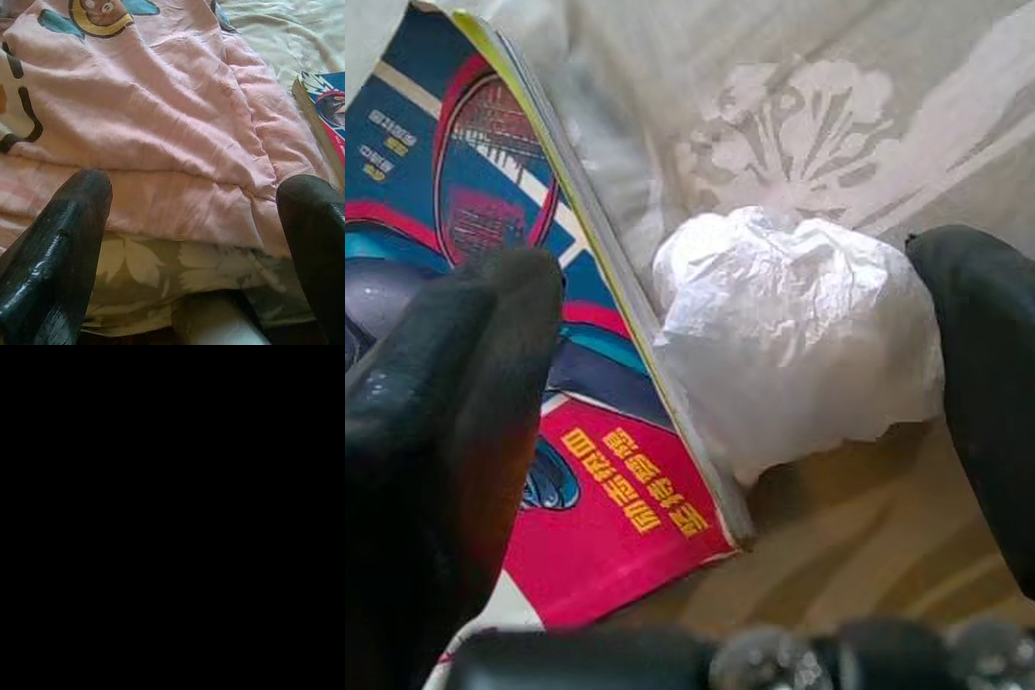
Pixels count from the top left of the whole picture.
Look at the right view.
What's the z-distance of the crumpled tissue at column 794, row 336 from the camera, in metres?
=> 0.084 m.
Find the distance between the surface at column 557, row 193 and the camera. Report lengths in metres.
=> 0.130 m.
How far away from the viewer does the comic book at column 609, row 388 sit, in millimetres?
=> 119 mm.
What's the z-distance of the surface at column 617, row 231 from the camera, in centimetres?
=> 12.7 cm.
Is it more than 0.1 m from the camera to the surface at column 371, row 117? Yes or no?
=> Yes.
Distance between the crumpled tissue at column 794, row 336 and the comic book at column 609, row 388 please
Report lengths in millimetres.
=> 47 mm.
